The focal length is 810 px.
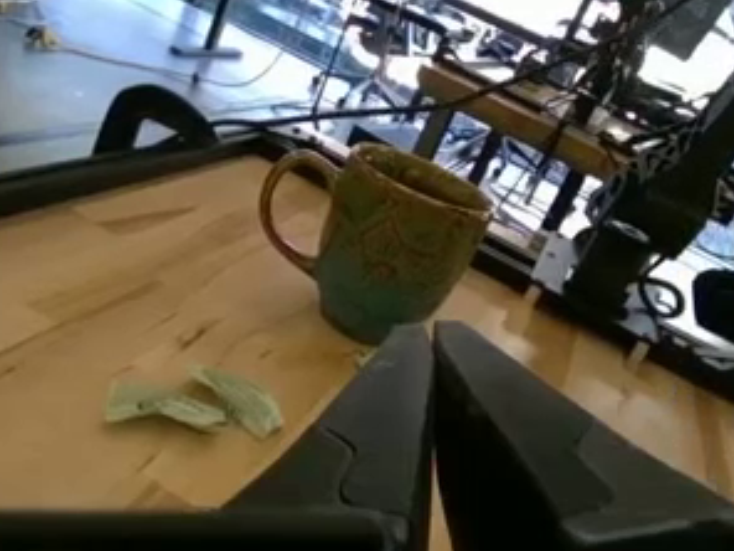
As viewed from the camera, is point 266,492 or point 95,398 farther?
point 95,398

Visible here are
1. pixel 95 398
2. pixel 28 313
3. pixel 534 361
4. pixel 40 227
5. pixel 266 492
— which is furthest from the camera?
pixel 534 361

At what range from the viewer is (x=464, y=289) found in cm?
71.4

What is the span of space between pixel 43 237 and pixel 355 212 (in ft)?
0.634

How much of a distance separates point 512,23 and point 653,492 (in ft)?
14.480

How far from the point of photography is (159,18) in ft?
15.678

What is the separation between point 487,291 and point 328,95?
12.334ft

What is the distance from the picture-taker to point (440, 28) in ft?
13.422

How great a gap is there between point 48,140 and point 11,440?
292.1 cm

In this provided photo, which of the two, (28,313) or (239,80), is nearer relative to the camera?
(28,313)

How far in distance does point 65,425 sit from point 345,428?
0.315 meters

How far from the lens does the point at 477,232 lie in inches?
20.79

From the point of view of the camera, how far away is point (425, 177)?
1.840ft

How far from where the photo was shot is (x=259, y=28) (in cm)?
450.6

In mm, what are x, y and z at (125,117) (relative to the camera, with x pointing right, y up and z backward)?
(-216, 141, -709)

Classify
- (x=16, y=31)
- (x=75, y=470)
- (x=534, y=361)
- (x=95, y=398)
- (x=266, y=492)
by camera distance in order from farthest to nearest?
(x=16, y=31) → (x=534, y=361) → (x=95, y=398) → (x=75, y=470) → (x=266, y=492)

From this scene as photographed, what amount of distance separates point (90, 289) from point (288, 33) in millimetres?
4235

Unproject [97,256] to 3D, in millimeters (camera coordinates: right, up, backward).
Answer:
(-167, 12, -499)

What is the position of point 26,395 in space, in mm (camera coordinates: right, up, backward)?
(-153, -54, -363)

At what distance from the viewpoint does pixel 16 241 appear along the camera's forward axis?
0.473 meters

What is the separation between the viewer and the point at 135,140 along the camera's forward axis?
28.66 inches

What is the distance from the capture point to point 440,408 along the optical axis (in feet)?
0.295
